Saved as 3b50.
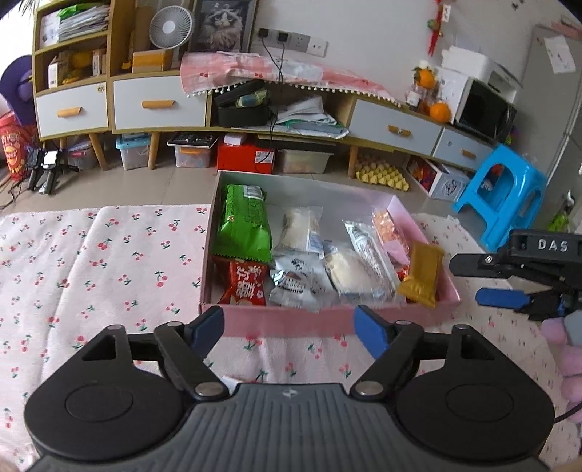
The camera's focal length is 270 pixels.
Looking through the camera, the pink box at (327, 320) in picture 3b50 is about 20.8 cm away.
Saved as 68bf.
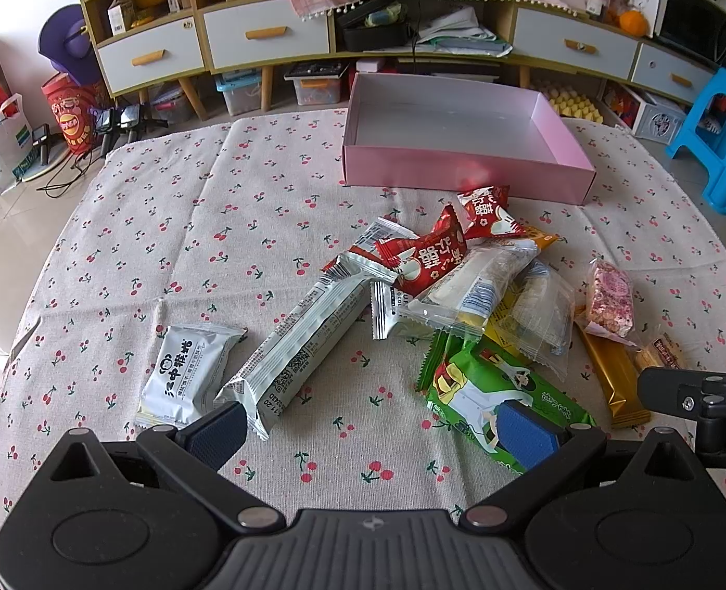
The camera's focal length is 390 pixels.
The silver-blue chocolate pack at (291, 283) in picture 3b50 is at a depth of 20.2 cm.
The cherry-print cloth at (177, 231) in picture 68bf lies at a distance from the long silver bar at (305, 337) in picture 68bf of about 19.9 cm.
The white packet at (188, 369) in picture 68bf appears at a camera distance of 23.3 cm.
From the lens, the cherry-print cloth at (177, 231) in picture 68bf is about 33.8 cm away.
